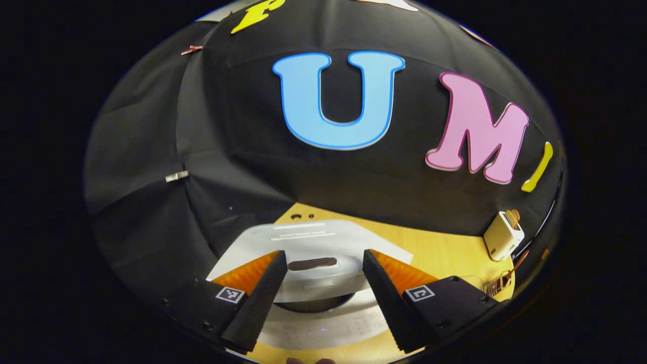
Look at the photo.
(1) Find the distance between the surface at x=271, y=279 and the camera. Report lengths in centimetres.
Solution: Estimated at 10.2 cm.
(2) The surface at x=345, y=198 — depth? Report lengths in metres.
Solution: Maybe 0.576 m.
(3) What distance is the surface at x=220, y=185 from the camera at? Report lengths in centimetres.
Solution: It's 63.1 cm away.
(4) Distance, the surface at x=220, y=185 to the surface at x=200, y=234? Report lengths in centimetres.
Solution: Straight line: 29.5 cm.
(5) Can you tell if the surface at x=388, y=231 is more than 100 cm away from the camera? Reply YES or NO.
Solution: NO
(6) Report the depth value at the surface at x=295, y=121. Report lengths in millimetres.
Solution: Looks like 416 mm.
